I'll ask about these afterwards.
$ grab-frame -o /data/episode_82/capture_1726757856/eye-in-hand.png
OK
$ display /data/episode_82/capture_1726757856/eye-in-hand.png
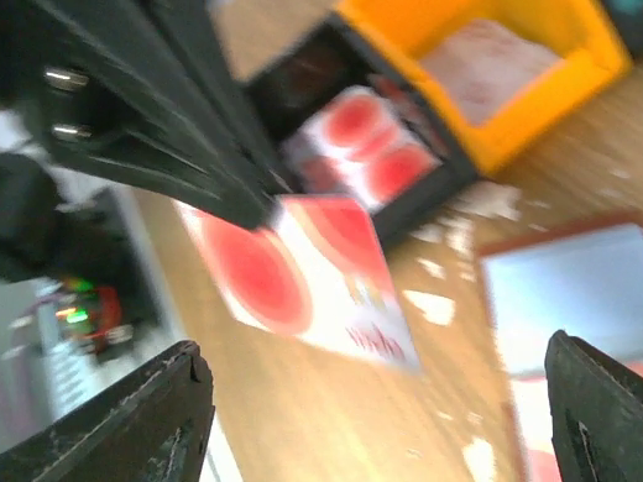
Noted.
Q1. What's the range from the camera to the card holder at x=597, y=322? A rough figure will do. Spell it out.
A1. Two hundred sixty-nine millimetres.

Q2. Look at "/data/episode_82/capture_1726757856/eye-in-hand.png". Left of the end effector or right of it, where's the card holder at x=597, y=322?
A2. Right.

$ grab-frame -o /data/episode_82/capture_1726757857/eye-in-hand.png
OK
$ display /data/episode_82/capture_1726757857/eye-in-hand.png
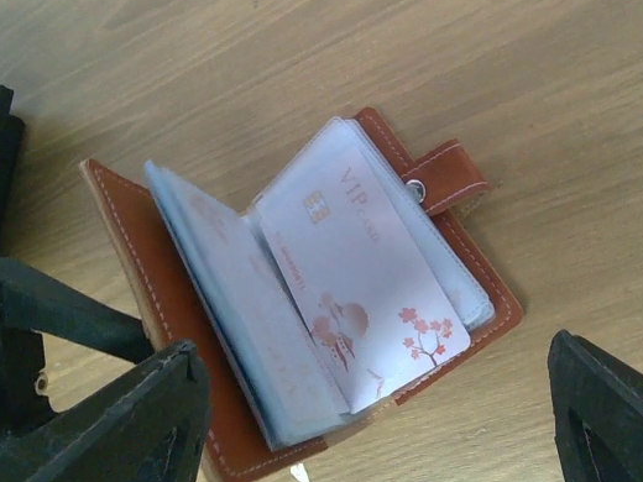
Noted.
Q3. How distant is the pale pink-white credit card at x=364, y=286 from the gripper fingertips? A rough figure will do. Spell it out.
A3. Seventy-nine millimetres.

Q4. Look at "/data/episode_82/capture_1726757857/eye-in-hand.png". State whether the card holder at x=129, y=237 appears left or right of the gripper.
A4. Left.

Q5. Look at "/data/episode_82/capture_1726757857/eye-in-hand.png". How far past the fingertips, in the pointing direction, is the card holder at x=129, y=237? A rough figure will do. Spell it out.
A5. Thirty-four millimetres.

